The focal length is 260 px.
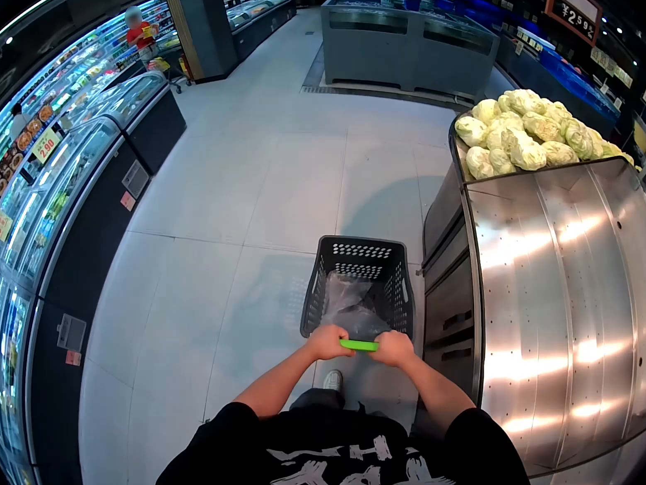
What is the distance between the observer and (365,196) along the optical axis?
192.9 cm

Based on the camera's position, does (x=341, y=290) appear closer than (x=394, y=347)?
No

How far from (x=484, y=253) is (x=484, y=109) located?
0.784 metres

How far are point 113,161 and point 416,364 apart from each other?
2576 millimetres

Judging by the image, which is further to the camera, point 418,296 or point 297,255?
point 297,255

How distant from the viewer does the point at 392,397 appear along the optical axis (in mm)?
1232

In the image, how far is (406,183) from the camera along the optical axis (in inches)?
77.65

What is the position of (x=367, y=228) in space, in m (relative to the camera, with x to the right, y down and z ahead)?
(0.313, -0.096, 1.793)

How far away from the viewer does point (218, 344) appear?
1411 millimetres

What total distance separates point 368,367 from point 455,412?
1.076 metres

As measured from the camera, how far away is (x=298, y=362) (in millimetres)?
493

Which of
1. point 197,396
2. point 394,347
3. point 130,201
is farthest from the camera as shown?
point 130,201

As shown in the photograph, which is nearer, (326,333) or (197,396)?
(326,333)

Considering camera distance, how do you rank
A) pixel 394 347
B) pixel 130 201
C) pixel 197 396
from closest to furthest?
pixel 394 347 < pixel 197 396 < pixel 130 201

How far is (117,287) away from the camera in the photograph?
1.588 metres

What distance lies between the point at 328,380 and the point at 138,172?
98.40 inches

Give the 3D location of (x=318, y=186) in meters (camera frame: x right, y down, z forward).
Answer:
(-0.036, -0.442, 1.980)

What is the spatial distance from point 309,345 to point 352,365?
3.009 feet

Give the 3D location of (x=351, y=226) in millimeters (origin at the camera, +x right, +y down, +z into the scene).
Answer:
(205, -115, 1812)

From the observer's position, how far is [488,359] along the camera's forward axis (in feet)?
1.880

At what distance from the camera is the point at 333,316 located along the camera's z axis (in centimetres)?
123.3

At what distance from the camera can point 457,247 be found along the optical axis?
106.0 centimetres

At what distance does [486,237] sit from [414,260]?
34.98 inches
